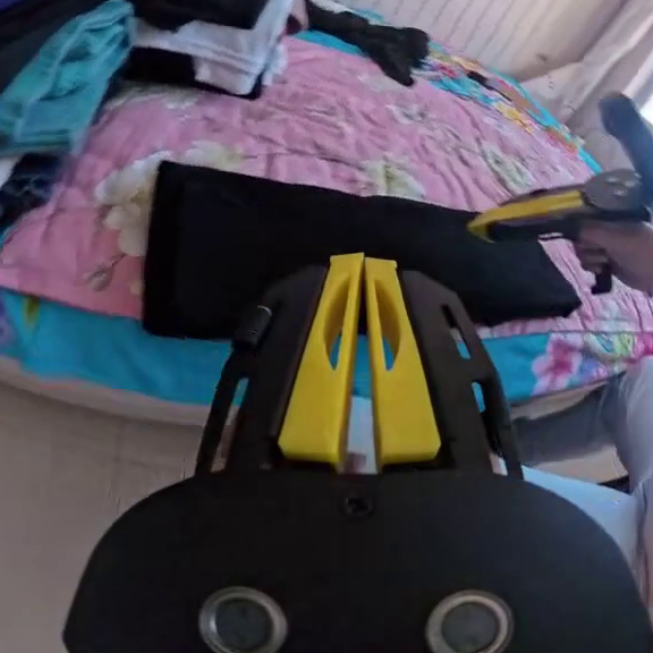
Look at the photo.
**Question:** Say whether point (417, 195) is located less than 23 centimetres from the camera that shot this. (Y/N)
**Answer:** N

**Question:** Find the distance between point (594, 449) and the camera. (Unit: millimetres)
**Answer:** 640 millimetres

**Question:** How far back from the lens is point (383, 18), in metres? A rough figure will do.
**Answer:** 1.39 metres

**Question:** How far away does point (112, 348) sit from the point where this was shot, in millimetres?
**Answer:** 292 millimetres

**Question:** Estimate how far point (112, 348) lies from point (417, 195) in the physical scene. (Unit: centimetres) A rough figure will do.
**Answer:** 46 centimetres

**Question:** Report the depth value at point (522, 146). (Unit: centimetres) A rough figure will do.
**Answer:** 80 centimetres

